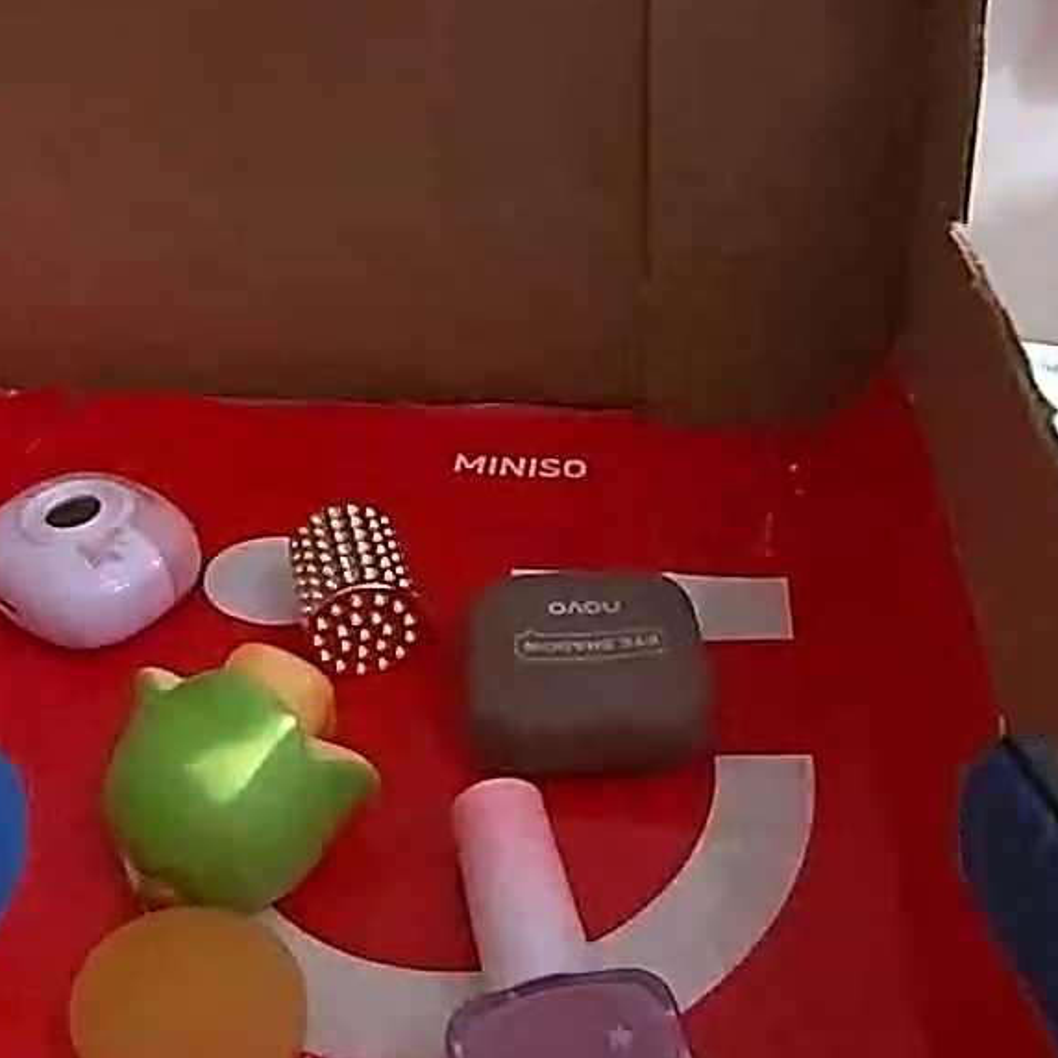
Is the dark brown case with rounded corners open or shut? Shut
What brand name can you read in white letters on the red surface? MINISO
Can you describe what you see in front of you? I see several small colourful items, including a green toy and a dark brown case, on a red surface with brown cardboard walls around it.
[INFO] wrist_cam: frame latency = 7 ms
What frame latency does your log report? The log reports a frame latency of 7 ms.
